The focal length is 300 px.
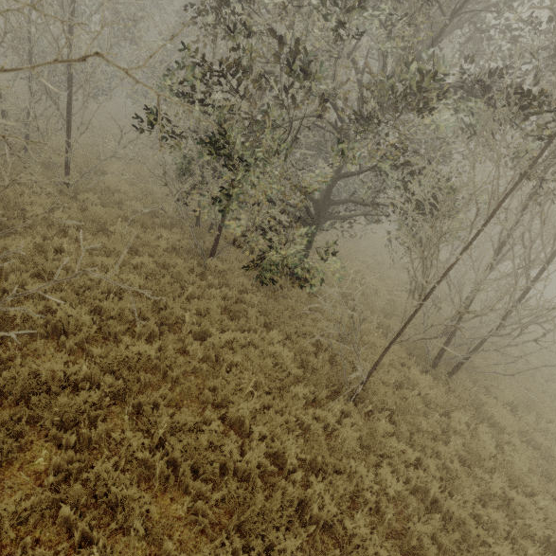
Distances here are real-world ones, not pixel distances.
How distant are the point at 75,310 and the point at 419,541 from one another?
6.62 m

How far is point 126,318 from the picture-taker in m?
6.31

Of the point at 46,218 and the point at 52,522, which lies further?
the point at 46,218

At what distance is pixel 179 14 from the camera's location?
16164 millimetres

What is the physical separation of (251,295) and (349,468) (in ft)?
15.5

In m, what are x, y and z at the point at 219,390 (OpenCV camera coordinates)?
(-1.08, 2.08, 5.63)

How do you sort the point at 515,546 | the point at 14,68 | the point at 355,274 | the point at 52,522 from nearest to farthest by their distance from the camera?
the point at 14,68 → the point at 52,522 → the point at 515,546 → the point at 355,274

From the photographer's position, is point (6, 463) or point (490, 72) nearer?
point (6, 463)

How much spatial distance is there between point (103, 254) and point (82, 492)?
18.9 feet

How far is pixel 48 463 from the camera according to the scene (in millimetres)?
3964

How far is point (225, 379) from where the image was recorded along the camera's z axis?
19.5ft

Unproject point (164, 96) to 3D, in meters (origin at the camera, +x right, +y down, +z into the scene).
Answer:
(-0.64, -1.03, 1.75)

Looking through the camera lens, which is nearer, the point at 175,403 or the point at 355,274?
the point at 175,403

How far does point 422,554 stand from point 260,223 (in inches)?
258

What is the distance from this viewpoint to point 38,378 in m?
4.56

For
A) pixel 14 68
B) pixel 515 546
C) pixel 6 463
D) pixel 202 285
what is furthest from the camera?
pixel 202 285

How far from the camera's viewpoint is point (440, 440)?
6.52 metres

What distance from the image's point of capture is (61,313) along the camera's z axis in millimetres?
5315

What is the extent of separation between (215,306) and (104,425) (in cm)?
350

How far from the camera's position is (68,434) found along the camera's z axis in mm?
4143

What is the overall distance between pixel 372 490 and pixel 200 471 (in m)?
2.75

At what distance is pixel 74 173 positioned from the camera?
11528 mm

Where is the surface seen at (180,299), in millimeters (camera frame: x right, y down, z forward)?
(-2368, 534, 7462)
